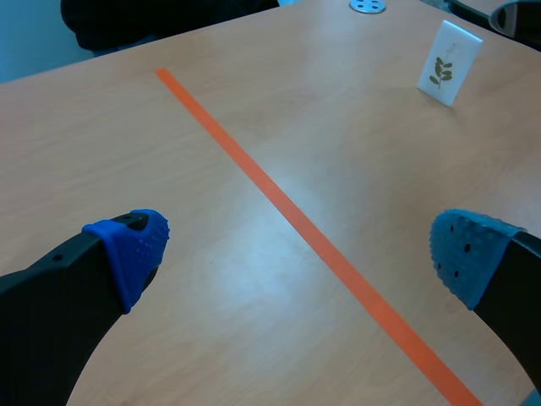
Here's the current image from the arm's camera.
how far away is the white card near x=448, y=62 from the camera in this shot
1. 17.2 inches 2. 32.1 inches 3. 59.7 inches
1. 17.2 inches

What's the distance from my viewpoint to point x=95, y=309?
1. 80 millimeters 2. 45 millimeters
1. 80 millimeters

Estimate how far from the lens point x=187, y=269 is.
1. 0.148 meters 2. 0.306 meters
2. 0.306 meters

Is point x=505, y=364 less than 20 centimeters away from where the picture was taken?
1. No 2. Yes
1. No

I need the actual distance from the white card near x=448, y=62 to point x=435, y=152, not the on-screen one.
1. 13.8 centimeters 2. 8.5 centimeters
1. 13.8 centimeters

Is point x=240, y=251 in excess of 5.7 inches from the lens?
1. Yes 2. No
1. Yes

